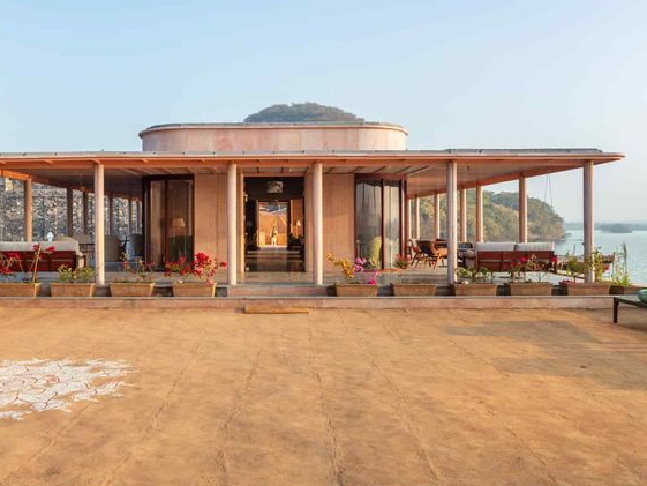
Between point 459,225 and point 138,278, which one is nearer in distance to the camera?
point 138,278

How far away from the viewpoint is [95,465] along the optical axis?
133 inches

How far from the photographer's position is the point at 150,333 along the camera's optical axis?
798 cm

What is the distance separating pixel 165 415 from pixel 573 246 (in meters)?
10.1

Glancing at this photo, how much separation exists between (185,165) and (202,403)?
24.9ft

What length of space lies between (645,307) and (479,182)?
8.44 meters

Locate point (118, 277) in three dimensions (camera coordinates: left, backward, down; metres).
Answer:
(4.41, -11.87, 0.75)

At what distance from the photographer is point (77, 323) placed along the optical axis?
859 centimetres

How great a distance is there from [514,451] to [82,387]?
11.6 ft

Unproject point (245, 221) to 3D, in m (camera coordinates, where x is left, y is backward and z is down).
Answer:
(2.10, -14.83, -0.56)

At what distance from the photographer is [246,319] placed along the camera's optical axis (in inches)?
371

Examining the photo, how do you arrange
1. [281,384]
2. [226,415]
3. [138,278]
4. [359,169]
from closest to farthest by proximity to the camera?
[226,415] < [281,384] < [138,278] < [359,169]

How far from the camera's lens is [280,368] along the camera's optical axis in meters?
6.16

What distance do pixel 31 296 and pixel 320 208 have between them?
5806 millimetres

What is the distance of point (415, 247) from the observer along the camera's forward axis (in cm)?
1724

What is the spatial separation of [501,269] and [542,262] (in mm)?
794

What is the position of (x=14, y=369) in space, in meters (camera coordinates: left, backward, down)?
(3.21, -5.61, 1.32)

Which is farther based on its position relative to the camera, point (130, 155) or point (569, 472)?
point (130, 155)

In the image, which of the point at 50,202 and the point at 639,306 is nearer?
the point at 639,306

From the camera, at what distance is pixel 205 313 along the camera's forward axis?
9.96 m

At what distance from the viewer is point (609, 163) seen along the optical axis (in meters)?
12.6

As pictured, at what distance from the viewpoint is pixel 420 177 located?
1574cm

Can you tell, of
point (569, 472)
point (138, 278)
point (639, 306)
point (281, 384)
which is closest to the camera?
point (569, 472)
